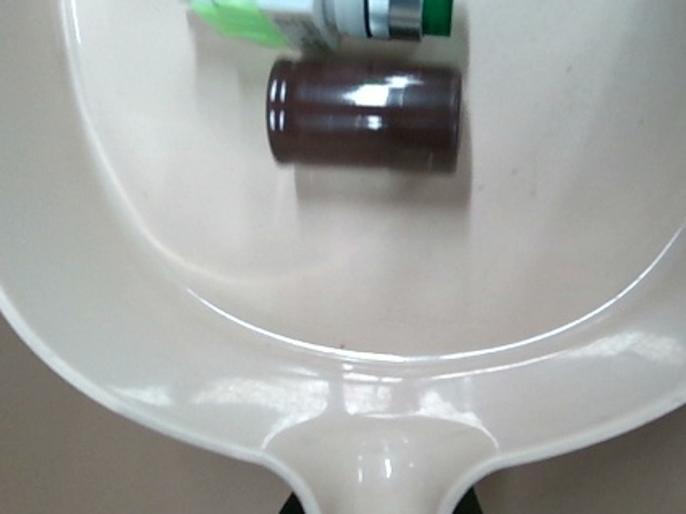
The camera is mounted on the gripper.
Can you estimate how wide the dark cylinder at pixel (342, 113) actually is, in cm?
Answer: Somewhere near 3 cm.
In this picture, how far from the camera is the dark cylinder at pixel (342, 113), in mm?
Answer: Its depth is about 192 mm.
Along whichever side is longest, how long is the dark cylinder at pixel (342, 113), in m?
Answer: I make the dark cylinder at pixel (342, 113) about 0.06 m.
